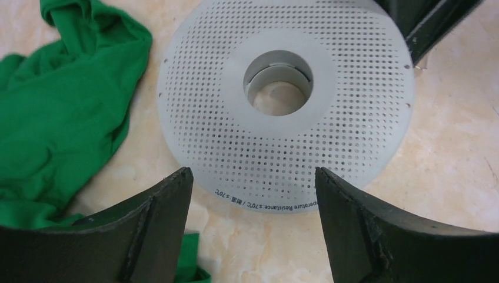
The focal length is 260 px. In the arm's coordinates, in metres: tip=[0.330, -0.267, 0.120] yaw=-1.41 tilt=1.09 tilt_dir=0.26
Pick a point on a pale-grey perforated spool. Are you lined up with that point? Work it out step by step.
Pale-grey perforated spool: at (253, 153)
Spot straight below the gripper: (263, 179)
Gap right in the image ≈ -0.006 m
Gap up in the image ≈ 0.018 m
Image right, in the arm's axes = (cos(yaw), sin(yaw)) = (cos(-1.41), sin(-1.41)) = (0.160, -0.987)
Image up, in the arm's axes = (-sin(yaw), cos(yaw)) = (0.987, 0.160)
Move = gap right · image right + gap up · image up = -0.006 · (0.160, -0.987) + 0.018 · (0.987, 0.160) = (0.017, 0.009) m
Goal = tip + move = (0.330, -0.267) + (0.017, 0.009) = (0.347, -0.258) m
Length of the move = √(0.017² + 0.009²) = 0.019 m
Lined up (within 0.02 m)? 0.019 < 0.02, so yes
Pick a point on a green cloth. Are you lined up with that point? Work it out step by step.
Green cloth: at (68, 85)
Spot straight below the gripper: (263, 179)
Gap right in the image ≈ -0.193 m
Gap up in the image ≈ 0.092 m
Image right, in the arm's axes = (cos(yaw), sin(yaw)) = (cos(-1.41), sin(-1.41)) = (0.160, -0.987)
Image up, in the arm's axes = (-sin(yaw), cos(yaw)) = (0.987, 0.160)
Move = gap right · image right + gap up · image up = -0.193 · (0.160, -0.987) + 0.092 · (0.987, 0.160) = (0.060, 0.205) m
Goal = tip + move = (0.330, -0.267) + (0.060, 0.205) = (0.390, -0.062) m
Length of the move = √(0.060² + 0.205²) = 0.214 m
Lined up (within 0.02 m)? 0.214 ≥ 0.02, so no
